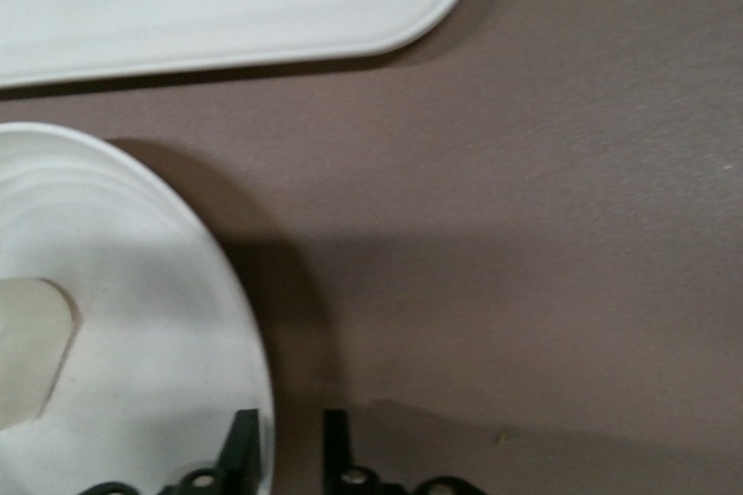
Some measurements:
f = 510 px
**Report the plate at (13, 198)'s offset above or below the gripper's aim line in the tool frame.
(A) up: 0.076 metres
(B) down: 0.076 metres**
A

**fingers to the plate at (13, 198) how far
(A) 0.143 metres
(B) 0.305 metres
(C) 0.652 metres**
A

